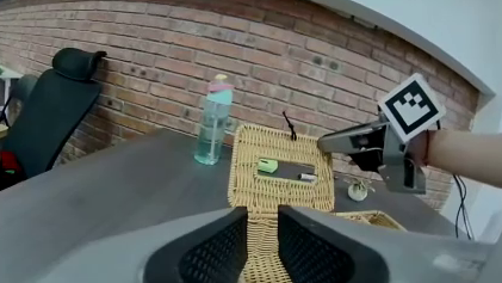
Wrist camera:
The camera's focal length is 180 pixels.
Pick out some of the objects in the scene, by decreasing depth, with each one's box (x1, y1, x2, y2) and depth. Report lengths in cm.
- green eraser: [258, 159, 279, 173], 59.3 cm
- small white round object: [347, 184, 368, 202], 53.6 cm
- clear water bottle: [194, 74, 234, 165], 51.3 cm

